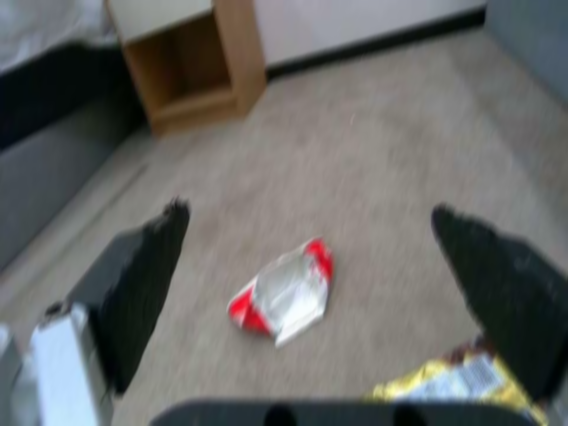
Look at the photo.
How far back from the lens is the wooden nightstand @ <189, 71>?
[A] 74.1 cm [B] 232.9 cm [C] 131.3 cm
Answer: [C] 131.3 cm
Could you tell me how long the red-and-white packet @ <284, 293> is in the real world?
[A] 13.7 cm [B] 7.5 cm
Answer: [A] 13.7 cm
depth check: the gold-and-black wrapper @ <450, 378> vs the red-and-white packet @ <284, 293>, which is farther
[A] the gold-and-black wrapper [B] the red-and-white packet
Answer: [B] the red-and-white packet
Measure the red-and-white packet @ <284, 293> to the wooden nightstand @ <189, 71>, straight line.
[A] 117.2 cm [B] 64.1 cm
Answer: [A] 117.2 cm
